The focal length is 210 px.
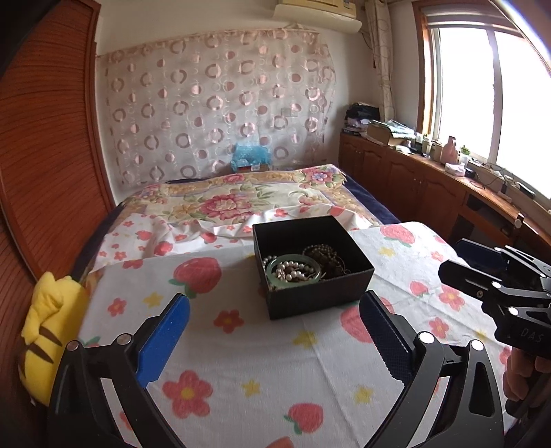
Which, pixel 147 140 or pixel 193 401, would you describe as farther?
pixel 147 140

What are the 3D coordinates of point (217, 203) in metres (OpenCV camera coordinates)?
(-0.313, -0.169, 1.114)

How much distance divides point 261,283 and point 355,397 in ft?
0.632

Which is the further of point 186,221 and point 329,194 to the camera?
point 329,194

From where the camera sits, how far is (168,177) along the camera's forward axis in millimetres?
1880

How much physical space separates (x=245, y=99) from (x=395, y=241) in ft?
6.229

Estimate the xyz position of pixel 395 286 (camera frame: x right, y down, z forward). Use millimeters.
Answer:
(180, 79, 273)

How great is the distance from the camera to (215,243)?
0.791 meters

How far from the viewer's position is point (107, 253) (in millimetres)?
612

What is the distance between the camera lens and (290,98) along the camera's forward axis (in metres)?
1.737

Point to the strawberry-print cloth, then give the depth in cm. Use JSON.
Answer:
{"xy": [241, 348], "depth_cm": 20.8}

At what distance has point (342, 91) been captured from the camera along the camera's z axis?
1.780m

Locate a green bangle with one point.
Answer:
[293,271]

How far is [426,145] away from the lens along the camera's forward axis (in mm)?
1337

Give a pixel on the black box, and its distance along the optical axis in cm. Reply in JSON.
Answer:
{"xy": [311, 267], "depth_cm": 29.0}

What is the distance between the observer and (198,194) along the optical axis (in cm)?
120.8

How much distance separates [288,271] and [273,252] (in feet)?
0.187

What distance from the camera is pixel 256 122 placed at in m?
1.844

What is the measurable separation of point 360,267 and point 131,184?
227.5cm

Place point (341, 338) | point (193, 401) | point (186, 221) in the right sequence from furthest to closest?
point (186, 221) → point (341, 338) → point (193, 401)
